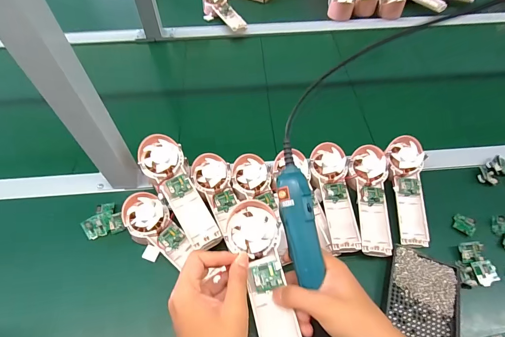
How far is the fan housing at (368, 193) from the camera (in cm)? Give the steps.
Endpoints: (366, 144), (373, 256)
True span ≈ 17.7 cm
Span in pixels = √((373 - 366)² + (256 - 144)²) = 112 px
Focal length ≈ 310 px
Distance = focal length × true span / span in pixels = 310 × 17.7 / 112 = 49.0 cm
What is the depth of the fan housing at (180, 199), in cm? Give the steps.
Endpoints: (149, 135), (211, 248)
True span ≈ 19.2 cm
Span in pixels = √((211 - 149)² + (248 - 135)²) = 129 px
Distance = focal length × true span / span in pixels = 310 × 19.2 / 129 = 46.1 cm
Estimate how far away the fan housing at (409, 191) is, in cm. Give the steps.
Endpoints: (402, 135), (421, 247)
True span ≈ 18.5 cm
Span in pixels = √((421 - 402)² + (247 - 135)²) = 114 px
Distance = focal length × true span / span in pixels = 310 × 18.5 / 114 = 50.3 cm
